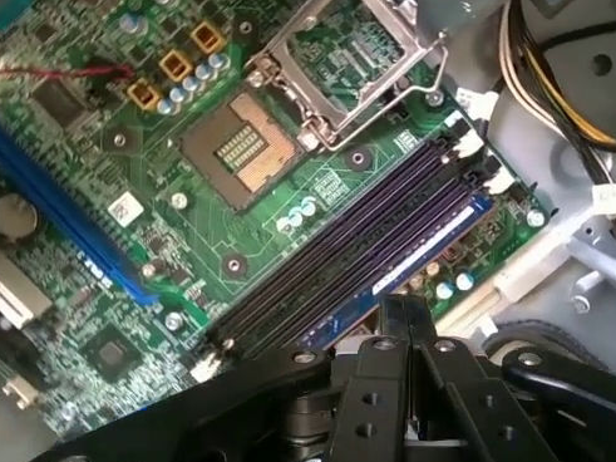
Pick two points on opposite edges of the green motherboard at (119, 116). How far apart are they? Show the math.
Real span ≈ 15.5 cm
Edge pixels: (19, 18), (276, 269)
Span in pixels = √((276 − 19)² + (269 − 18)²) = 359 px
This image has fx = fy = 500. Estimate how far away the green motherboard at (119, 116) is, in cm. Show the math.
Depth = focal length × real span ÷ span in pixels = 500 × 15.5 ÷ 359 = 21.6 cm
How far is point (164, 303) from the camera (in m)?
0.226
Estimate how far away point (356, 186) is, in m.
0.223
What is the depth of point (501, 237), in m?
0.227
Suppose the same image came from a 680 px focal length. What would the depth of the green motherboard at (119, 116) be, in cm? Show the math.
Depth = focal length × real span ÷ span in pixels = 680 × 15.5 ÷ 359 = 29.4 cm
